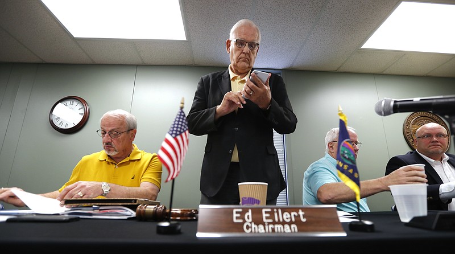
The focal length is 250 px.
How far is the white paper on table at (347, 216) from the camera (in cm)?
83.6
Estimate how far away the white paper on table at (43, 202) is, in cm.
85.4
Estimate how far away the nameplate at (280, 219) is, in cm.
50.0
